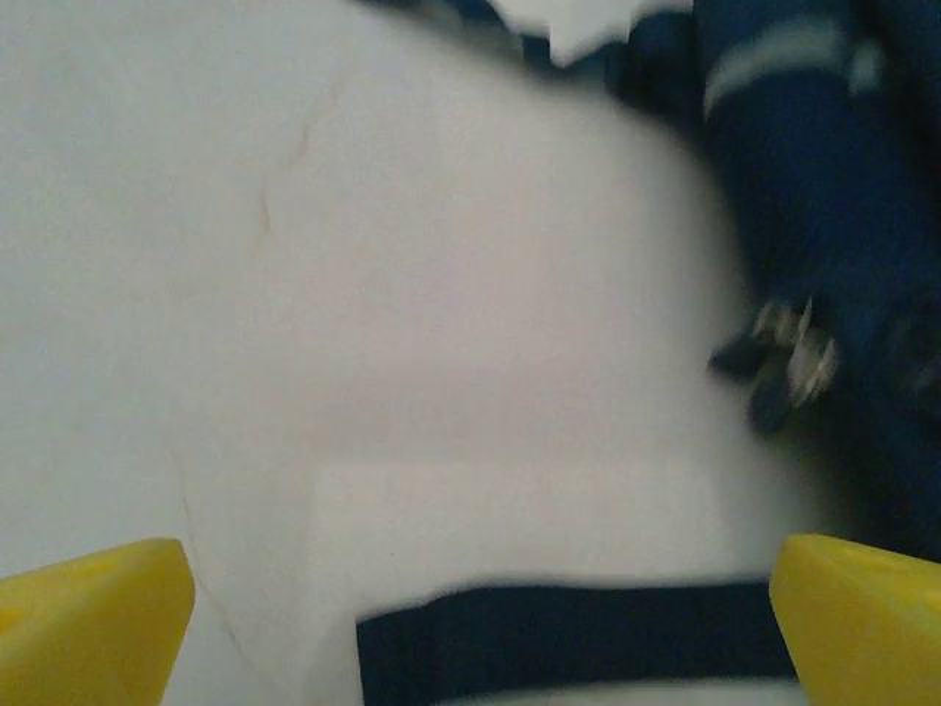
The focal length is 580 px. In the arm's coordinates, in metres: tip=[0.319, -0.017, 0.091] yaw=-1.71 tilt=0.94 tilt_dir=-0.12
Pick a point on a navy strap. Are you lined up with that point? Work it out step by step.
Navy strap: at (574, 640)
Where the gripper would land if it went straight down: (491, 597)
Offset right in the picture ≈ 0.021 m
Offset up in the picture ≈ -0.011 m
Picture right, in the arm's axes = (cos(yaw), sin(yaw)) = (cos(-1.71), sin(-1.71)) = (-0.139, -0.990)
Picture up, in the arm's axes = (-sin(yaw), cos(yaw)) = (0.990, -0.139)
Move = offset right × picture right + offset up × picture up = 0.021 × (-0.139, -0.990) + (-0.011) × (0.990, -0.139) = (-0.014, -0.019) m
Target = tip + move = (0.319, -0.017) + (-0.014, -0.019) = (0.305, -0.036) m
Length of the move = √((-0.014)² + (-0.019)²) = 0.024 m
Lined up (within 0.02 m)? 0.024 ≥ 0.02, so no
